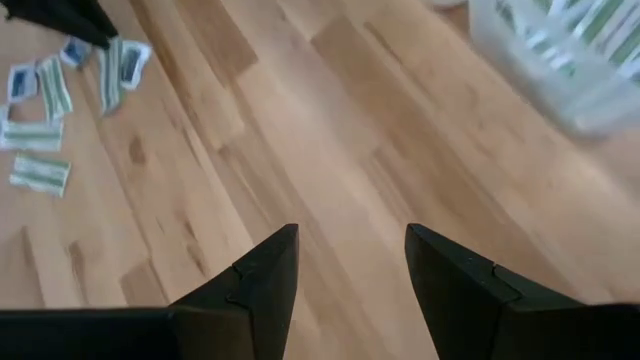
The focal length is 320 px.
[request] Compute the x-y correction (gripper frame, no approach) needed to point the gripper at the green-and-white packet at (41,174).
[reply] Left 0.324m, then down 0.063m
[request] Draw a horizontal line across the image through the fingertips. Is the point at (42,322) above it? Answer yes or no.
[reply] No
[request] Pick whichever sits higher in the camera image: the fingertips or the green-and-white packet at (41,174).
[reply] The green-and-white packet at (41,174)
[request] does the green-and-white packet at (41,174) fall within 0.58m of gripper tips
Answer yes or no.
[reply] Yes
